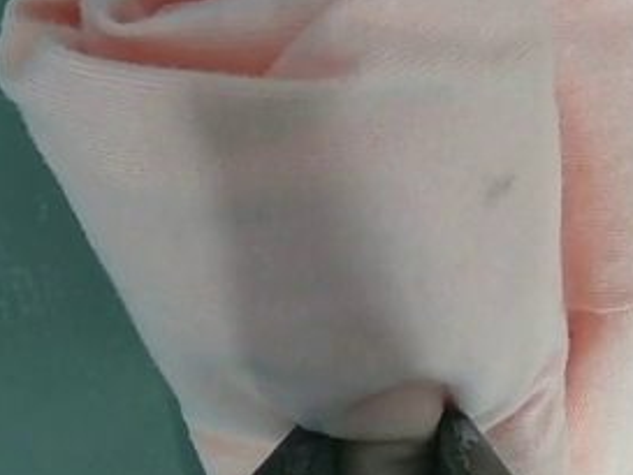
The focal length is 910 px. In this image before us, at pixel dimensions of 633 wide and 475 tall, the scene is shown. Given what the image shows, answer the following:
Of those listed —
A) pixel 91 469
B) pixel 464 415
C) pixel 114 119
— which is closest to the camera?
pixel 114 119

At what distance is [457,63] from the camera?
0.111 metres

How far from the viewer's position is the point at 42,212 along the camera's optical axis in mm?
144

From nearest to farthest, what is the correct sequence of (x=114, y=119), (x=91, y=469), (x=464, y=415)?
1. (x=114, y=119)
2. (x=464, y=415)
3. (x=91, y=469)

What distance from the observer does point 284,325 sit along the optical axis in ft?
0.396

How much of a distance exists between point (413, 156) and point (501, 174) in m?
0.016

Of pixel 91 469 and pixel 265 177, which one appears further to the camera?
pixel 91 469

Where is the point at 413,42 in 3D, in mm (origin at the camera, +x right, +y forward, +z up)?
(12, 108, 23)

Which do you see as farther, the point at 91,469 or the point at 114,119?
the point at 91,469

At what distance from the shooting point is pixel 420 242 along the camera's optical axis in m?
0.116

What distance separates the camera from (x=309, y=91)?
0.105 meters

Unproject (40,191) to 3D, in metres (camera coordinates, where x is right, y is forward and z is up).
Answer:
(-0.042, 0.142, 0.007)

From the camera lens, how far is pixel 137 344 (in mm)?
158

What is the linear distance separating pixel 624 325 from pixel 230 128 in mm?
85

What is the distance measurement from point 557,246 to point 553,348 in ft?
0.059

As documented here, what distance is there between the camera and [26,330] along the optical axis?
153mm

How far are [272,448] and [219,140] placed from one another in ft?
0.173

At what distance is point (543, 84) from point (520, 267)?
1.02 inches

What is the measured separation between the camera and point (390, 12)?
0.349 ft

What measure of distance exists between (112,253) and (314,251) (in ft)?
0.089

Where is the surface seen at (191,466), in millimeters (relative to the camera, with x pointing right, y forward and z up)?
(-24, 173, -44)

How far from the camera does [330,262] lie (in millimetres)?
115
